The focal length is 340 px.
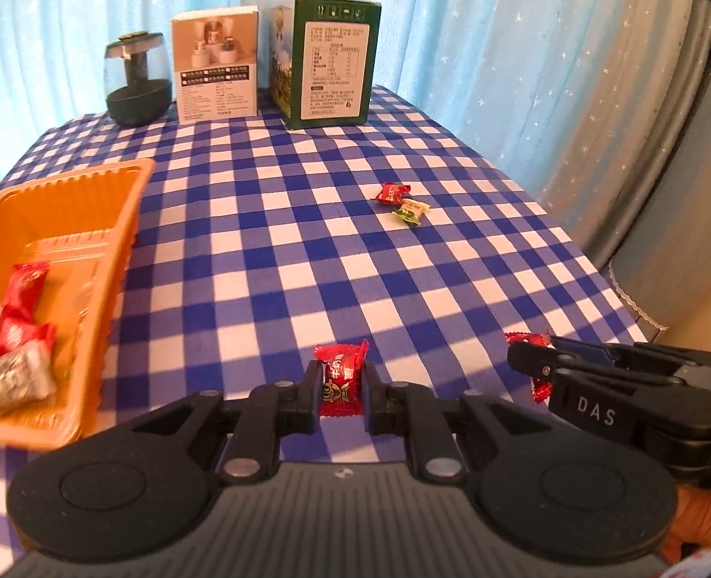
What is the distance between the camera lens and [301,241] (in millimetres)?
312

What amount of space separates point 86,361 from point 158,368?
0.073 metres

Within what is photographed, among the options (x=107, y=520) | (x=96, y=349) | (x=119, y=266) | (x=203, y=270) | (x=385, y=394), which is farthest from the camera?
(x=203, y=270)

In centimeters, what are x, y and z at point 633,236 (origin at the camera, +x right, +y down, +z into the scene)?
(99.6, -18.2, 91.9)

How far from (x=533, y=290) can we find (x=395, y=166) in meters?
0.230

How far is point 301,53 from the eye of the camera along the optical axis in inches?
14.86

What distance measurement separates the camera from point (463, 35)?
626mm

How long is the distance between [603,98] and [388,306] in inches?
42.32

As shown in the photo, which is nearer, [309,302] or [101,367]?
[101,367]

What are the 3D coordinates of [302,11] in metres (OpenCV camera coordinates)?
(-0.064, -0.355, 0.330)

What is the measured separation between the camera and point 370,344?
25.1 cm

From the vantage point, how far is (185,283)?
26.2 centimetres

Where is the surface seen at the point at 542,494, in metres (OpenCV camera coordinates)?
(0.034, 0.037, 0.047)

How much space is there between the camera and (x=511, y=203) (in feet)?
1.352

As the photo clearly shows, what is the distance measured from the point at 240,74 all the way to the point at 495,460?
22.10 inches

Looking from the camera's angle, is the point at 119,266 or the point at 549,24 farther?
the point at 549,24

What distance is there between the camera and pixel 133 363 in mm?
208

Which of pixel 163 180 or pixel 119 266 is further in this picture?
pixel 163 180

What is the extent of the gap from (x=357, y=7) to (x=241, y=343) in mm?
441

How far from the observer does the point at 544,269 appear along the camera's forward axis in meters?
0.334

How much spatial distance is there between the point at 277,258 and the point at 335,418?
0.150 meters

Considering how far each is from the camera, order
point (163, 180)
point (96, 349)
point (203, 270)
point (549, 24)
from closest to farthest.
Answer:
1. point (96, 349)
2. point (203, 270)
3. point (163, 180)
4. point (549, 24)

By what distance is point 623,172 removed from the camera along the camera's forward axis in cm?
82.1
